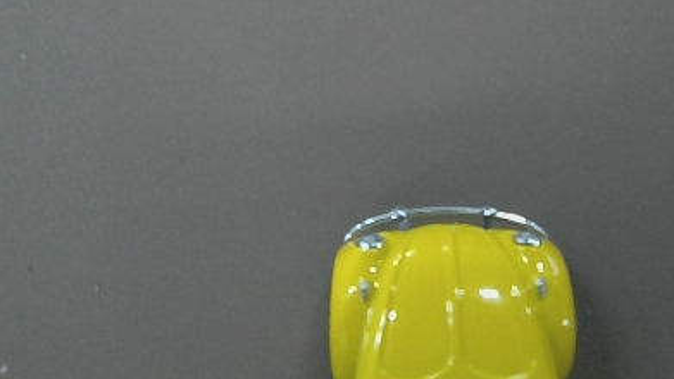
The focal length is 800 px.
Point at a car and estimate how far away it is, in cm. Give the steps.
Location: (452, 297)
Edges: (330, 348), (574, 348)
Size in pixels = 574 - 330 = 244 px
Actual size ≈ 4.3 cm
Depth = focal length * actual size / size in pixels = 800 * 4.3 / 244 = 14.1 cm
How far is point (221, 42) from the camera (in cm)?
19.4
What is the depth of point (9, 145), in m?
0.184
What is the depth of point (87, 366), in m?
0.168
